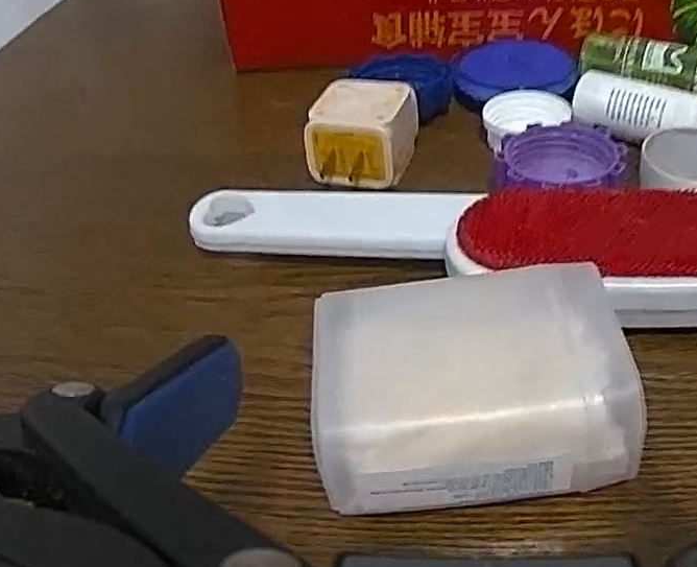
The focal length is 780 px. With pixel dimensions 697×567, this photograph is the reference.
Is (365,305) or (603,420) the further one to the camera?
(365,305)

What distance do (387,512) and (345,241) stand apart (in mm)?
112

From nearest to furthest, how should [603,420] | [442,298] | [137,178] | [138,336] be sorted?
1. [603,420]
2. [442,298]
3. [138,336]
4. [137,178]

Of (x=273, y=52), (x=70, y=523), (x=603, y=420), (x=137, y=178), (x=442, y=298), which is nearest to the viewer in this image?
(x=70, y=523)

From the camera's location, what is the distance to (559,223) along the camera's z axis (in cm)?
25.9

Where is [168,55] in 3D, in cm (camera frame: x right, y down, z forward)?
(-12.3, -14.5, 49.2)

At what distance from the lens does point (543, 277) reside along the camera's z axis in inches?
8.74

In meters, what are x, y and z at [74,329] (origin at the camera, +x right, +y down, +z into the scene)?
(-0.108, 0.021, 0.293)

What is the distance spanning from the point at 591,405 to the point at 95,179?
0.280 meters

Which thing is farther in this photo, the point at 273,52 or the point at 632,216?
the point at 273,52

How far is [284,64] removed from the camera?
0.448 metres

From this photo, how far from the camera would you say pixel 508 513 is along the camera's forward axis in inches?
8.25

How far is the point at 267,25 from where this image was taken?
0.432 metres

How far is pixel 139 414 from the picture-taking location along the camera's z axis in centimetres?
11.4

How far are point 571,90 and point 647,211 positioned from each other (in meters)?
0.144

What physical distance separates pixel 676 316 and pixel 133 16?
47.9 cm

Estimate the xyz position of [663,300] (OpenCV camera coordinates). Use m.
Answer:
(0.101, 0.007, 0.238)

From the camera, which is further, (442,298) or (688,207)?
(688,207)

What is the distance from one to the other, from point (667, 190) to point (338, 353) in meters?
0.139

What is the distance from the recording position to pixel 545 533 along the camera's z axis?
0.203 metres

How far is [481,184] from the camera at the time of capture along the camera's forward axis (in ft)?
1.101

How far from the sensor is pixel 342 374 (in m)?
0.207

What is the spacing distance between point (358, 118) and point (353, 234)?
65 millimetres
